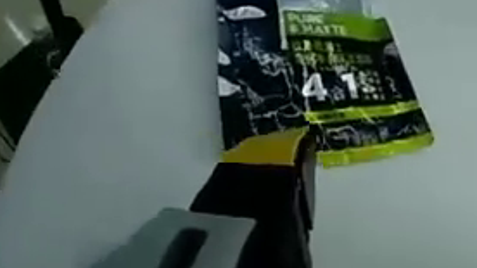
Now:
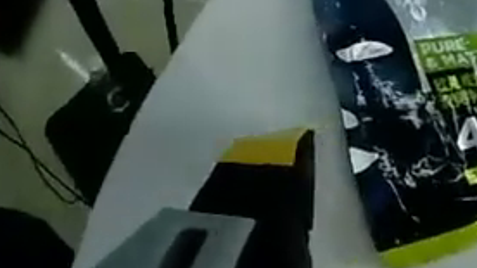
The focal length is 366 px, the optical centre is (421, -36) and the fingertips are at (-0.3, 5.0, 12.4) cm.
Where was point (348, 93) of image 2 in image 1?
[226, 43]
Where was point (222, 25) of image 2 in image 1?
out of view
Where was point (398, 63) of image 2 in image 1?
[267, 25]
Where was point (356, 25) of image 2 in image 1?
out of view
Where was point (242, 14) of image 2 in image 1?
out of view
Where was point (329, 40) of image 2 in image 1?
[220, 3]
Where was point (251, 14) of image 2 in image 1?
out of view
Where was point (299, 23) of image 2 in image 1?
out of view
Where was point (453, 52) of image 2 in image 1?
[313, 24]
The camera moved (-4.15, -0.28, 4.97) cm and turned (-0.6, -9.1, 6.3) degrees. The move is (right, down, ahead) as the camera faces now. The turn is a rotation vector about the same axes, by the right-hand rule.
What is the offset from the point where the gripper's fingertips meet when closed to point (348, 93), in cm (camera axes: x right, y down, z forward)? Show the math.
In image 1: (226, 43)
Lens distortion: too large to triangulate
Estimated depth ≈ 13.7 cm
Right of the camera ≈ -2.9 cm
Down from the camera ≈ 5.1 cm
From the fingertips = (right, down, depth) - fingertips = (-2.9, 5.1, 13.7) - (-0.3, 5.0, 12.4) = (-2.6, 0.1, 1.3) cm
Would closing now pinch that exact spot? maybe
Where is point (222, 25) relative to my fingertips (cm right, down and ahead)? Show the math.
In image 1: out of view, so can't triangulate
Estimated depth ≈ 14.0 cm
Right of the camera ≈ -8.6 cm
Down from the camera ≈ 2.6 cm
From the fingertips = (right, down, depth) - fingertips = (-8.6, 2.6, 14.0) - (-0.3, 5.0, 12.4) = (-8.3, -2.4, 1.6) cm
Would closing now pinch that exact spot? no
